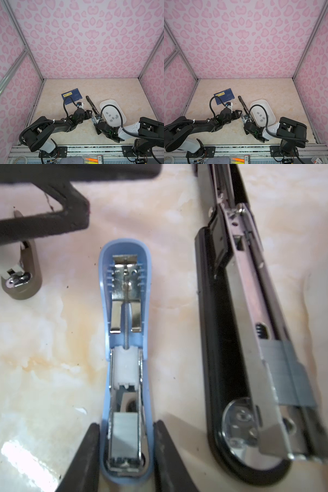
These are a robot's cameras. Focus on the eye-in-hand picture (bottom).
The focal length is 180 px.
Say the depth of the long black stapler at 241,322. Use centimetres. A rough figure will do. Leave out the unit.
10
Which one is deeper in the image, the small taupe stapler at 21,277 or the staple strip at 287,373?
small taupe stapler
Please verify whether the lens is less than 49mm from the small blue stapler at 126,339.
no
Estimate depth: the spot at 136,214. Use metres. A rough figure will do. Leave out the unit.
0.17
